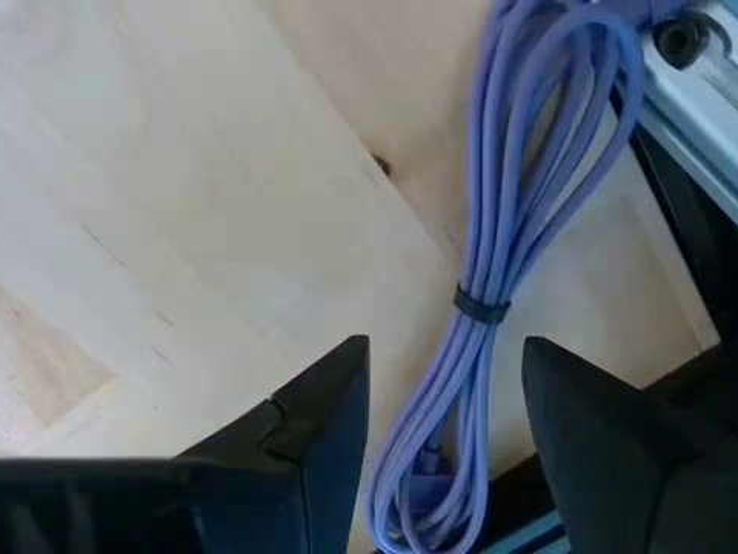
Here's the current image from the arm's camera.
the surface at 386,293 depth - 13.1 cm
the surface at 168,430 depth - 14.0 cm
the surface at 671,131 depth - 11.4 cm
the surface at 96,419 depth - 13.6 cm
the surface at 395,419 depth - 14.3 cm
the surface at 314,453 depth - 6.4 cm
